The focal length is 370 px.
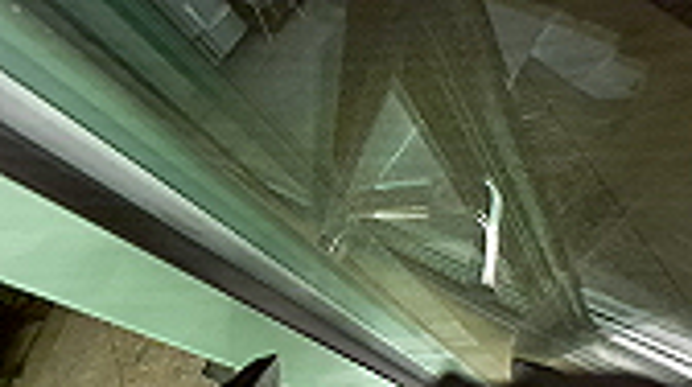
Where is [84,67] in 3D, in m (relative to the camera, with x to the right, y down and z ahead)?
(-0.092, -0.045, 0.132)

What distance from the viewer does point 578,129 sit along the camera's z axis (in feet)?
0.463

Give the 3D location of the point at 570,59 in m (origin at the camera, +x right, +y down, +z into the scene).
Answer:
(0.071, -0.043, 0.118)

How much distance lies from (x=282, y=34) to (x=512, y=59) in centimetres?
7.8

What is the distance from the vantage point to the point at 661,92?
127mm

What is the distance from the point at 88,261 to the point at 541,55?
18.7cm

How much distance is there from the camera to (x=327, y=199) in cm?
20.5

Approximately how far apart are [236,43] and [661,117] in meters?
0.154

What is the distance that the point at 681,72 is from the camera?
12.0cm

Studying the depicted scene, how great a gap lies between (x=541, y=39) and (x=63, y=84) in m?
0.163

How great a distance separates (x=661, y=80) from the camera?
0.404 ft

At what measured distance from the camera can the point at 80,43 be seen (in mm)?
125

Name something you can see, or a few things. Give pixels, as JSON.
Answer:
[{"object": "green-edged door", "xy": [175, 257]}]

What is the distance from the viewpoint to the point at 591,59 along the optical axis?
0.117 m

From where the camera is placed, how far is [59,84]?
13.3 cm
